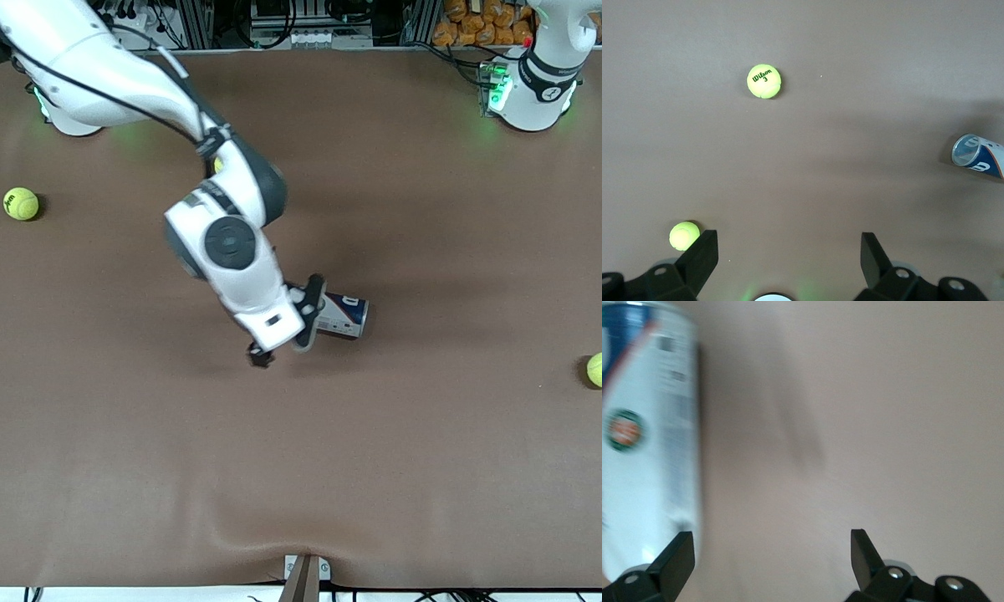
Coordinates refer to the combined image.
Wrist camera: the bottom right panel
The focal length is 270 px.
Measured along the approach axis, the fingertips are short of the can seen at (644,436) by 1.3 in.
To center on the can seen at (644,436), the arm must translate left.
